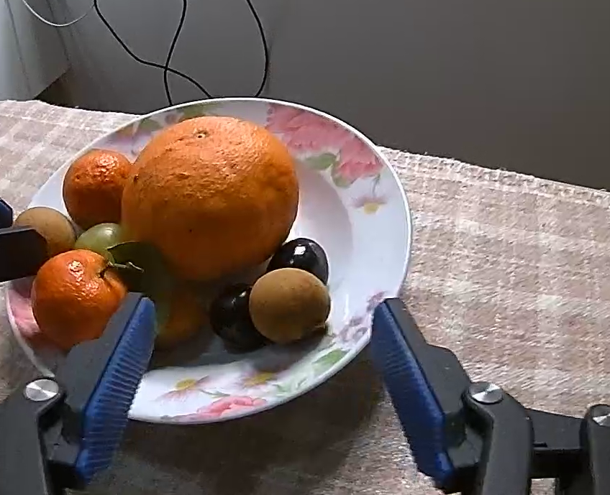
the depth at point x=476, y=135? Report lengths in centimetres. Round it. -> 54
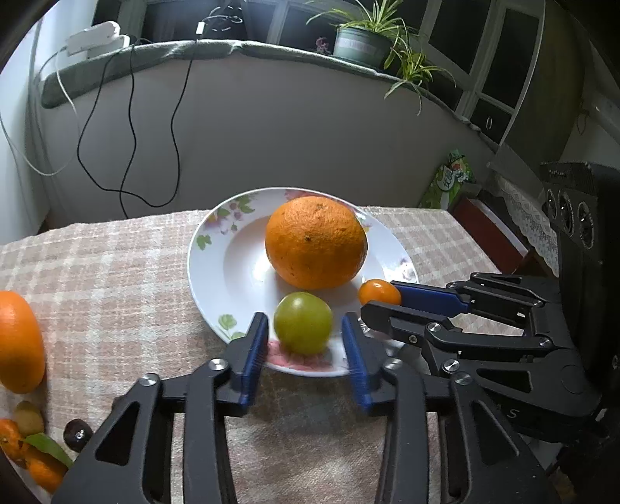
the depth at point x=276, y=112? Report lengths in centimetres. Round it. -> 43
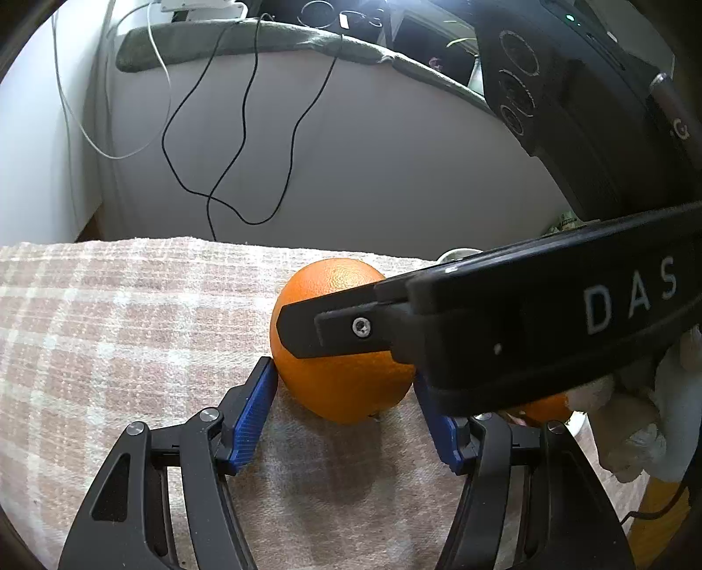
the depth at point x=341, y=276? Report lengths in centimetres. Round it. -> 11
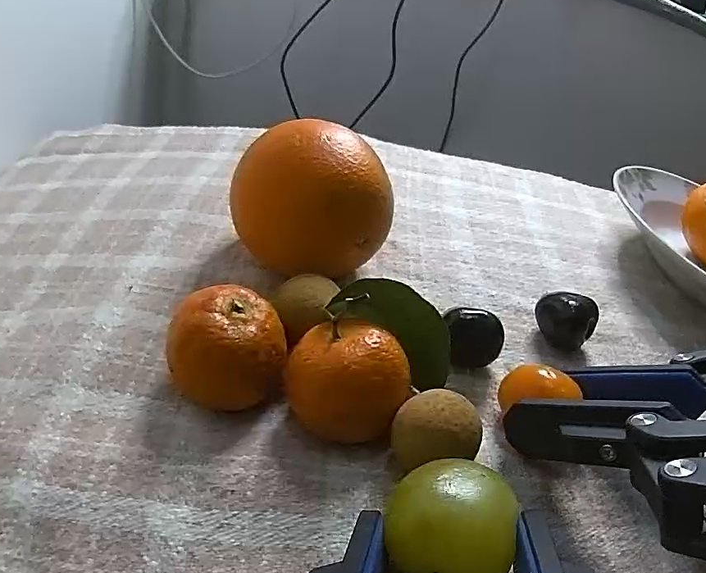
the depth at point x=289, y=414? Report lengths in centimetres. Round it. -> 15
